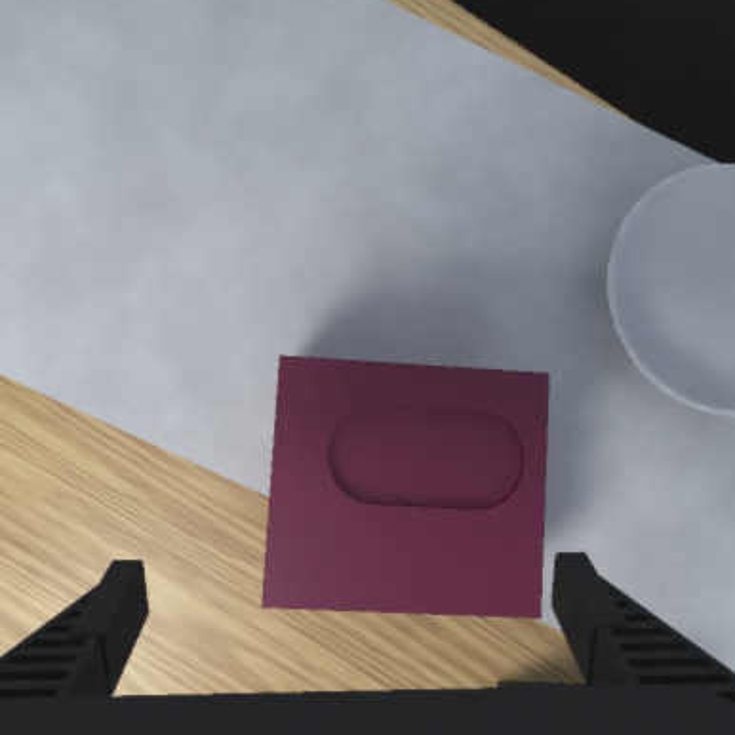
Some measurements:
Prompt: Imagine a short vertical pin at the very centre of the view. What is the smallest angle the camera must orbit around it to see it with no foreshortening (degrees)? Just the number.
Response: 84

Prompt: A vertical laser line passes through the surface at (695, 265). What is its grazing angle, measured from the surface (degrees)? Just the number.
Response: 90

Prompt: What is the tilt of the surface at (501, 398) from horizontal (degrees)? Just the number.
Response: 0

